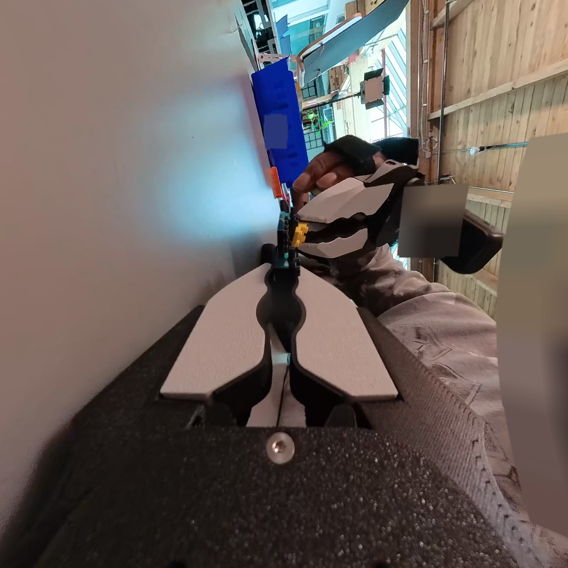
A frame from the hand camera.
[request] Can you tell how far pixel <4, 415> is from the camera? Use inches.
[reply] Close to 2.1 inches.
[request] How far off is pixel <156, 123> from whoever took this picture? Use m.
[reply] It's 0.135 metres away.
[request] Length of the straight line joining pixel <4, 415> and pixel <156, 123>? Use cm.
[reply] Looks like 14.6 centimetres.
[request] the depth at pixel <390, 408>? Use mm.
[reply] That's 61 millimetres.
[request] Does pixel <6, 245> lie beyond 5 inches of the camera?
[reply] no
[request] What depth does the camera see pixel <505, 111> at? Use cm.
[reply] I'd say 304.2 centimetres.
